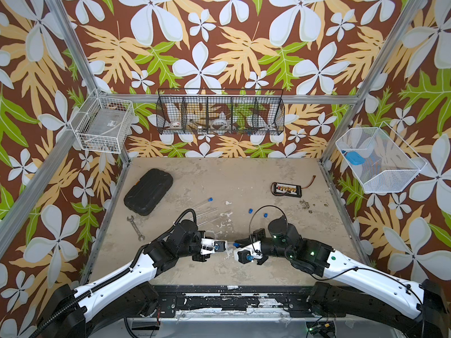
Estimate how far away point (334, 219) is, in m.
0.988
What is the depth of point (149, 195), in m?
0.993
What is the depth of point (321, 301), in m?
0.638
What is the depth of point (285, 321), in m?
0.728
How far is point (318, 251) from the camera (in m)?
0.545
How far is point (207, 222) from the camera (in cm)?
96.8
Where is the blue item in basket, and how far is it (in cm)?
(355, 159), 86.8 cm
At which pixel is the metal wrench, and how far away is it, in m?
(141, 238), 0.920 m
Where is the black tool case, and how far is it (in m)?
(148, 191), 1.005 m
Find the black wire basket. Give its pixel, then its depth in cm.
(240, 112), 100.4 cm
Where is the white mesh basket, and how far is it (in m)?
(368, 151), 0.899 m
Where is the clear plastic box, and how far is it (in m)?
(108, 122), 0.875 m
